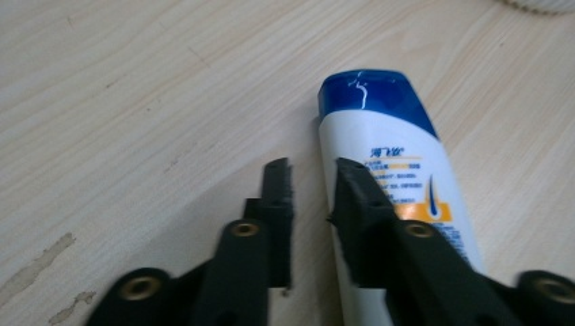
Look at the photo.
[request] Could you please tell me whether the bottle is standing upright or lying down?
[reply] The bottle is lying down.
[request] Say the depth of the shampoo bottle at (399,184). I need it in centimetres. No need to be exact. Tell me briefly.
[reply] About 12 cm from the camera.
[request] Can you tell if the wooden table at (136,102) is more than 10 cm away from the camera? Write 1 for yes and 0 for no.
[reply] 1
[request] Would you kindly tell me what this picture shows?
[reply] It shows a dark gripper in front of a white bottle with a blue cap on a light wood-grain surface.
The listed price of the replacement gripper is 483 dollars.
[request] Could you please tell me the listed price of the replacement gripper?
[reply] The listed price is 483 dollars.
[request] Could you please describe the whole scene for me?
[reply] A white bottle with a blue cap and a printed label rests on a light wood-grain surface. The dark jaws of a gripper reach in from the bottom of the view, in front of the bottle. There are some brownish marks on the surface at the lower left, and the edge of a pale object with a bumpy rim shows at the top right.
